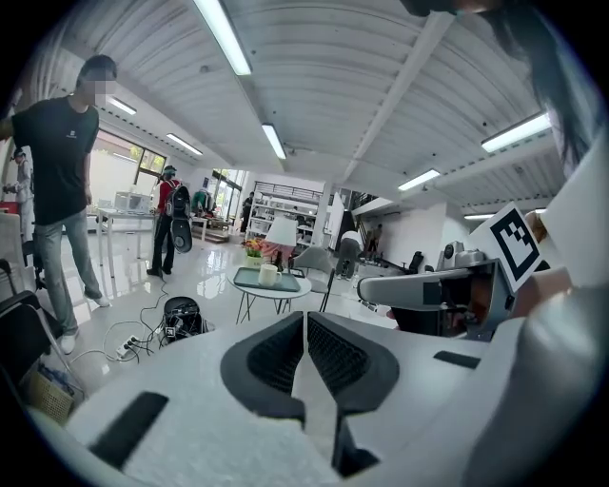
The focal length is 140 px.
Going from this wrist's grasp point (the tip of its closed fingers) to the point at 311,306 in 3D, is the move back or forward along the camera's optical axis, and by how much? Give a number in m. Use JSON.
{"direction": "forward", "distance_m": 1.788}

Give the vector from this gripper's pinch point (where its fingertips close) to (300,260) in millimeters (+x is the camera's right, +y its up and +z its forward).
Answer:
(-60, -148, 1566)

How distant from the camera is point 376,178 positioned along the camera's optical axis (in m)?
3.657

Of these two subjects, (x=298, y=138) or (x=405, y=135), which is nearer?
(x=405, y=135)

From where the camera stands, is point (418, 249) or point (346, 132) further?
point (418, 249)

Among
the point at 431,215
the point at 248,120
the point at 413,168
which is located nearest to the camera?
the point at 248,120

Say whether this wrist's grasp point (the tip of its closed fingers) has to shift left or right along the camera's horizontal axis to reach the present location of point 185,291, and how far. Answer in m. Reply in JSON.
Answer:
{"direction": "left", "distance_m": 1.442}

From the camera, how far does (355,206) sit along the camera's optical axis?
5.802 m

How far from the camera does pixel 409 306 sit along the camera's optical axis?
0.095m

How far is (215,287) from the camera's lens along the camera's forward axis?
1.720 m

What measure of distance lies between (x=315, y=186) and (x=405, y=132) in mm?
3438

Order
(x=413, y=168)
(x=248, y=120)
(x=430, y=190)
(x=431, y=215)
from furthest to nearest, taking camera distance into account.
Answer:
(x=431, y=215) → (x=430, y=190) → (x=413, y=168) → (x=248, y=120)

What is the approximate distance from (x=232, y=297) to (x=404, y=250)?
223.43 inches

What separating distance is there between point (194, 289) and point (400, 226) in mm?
6546

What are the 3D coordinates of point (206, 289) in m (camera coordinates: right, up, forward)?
(-1.257, -0.602, 1.602)

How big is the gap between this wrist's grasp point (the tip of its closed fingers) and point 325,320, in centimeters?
2.0

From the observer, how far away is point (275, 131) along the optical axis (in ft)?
6.781

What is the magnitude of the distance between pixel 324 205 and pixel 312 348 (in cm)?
443.8

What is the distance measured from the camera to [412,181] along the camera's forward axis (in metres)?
2.473

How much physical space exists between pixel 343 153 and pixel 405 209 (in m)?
3.837

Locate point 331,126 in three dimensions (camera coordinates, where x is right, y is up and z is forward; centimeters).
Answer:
(47.6, 207.3, 211.2)

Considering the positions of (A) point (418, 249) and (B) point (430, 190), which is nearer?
(B) point (430, 190)

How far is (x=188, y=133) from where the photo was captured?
2233 millimetres

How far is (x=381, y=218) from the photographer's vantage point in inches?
239.53

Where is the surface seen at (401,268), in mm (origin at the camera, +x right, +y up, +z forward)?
(3437, -919, 4544)

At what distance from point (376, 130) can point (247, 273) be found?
260.1 centimetres

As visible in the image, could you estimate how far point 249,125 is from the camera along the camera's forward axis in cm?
230.5
